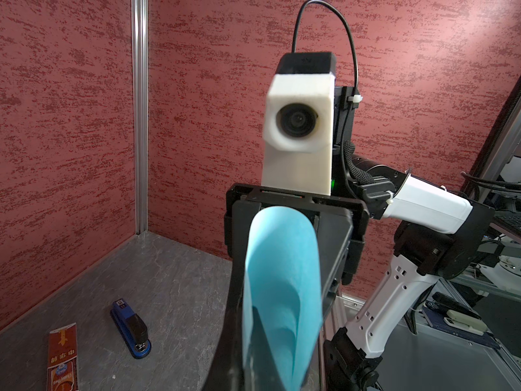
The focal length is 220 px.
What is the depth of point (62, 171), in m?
0.569
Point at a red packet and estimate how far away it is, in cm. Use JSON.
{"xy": [63, 342], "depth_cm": 48.1}
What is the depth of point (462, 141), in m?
0.574
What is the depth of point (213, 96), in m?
0.708
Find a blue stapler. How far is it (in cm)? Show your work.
Location: (133, 329)
Edge pixels: (117, 300), (147, 355)
Span in the image = √((147 - 117)² + (355 - 300)²) = 63 px
True span ≈ 14.8 cm
Distance from the camera = focal length · true span / span in the image = 220 · 14.8 / 63 = 51.7 cm
